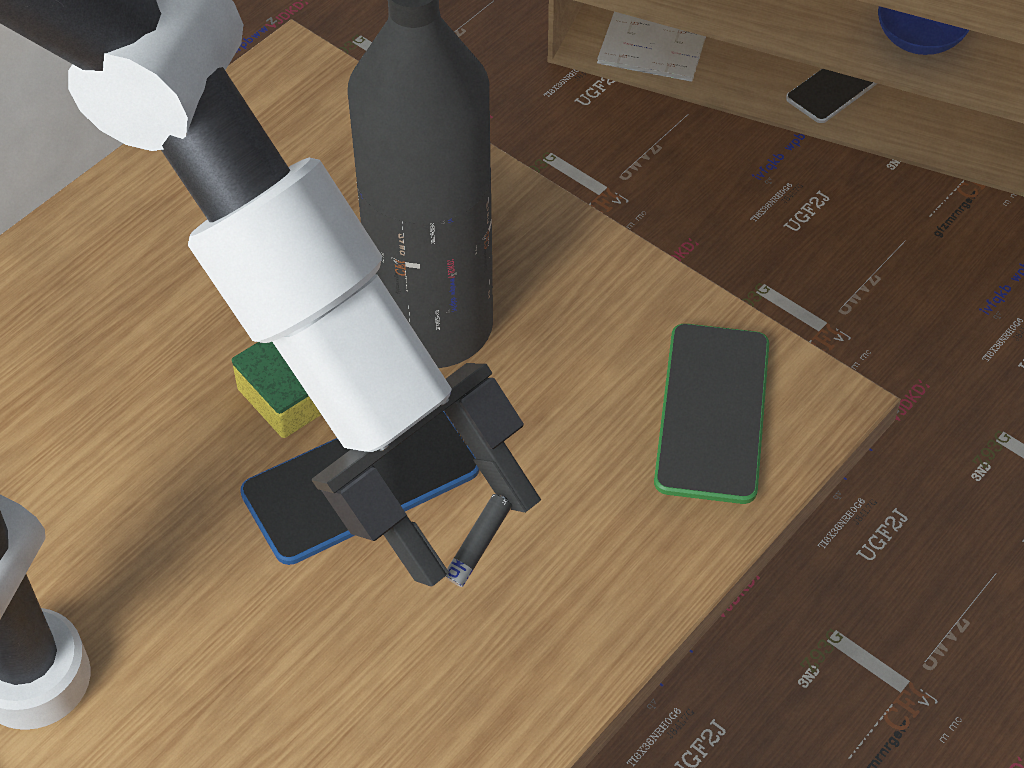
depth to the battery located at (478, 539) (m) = 0.82
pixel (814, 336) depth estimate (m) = 2.37
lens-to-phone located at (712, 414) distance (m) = 1.25
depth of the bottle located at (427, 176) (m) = 1.12
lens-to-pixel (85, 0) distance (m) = 0.71
